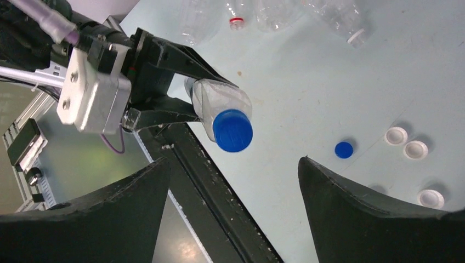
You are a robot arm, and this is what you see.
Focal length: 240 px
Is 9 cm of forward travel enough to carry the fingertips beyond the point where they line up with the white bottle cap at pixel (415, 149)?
nope

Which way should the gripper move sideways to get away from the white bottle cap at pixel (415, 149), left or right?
left

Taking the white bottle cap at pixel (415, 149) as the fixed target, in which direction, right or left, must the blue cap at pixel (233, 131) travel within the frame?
right

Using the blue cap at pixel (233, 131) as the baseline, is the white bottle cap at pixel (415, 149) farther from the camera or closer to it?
farther

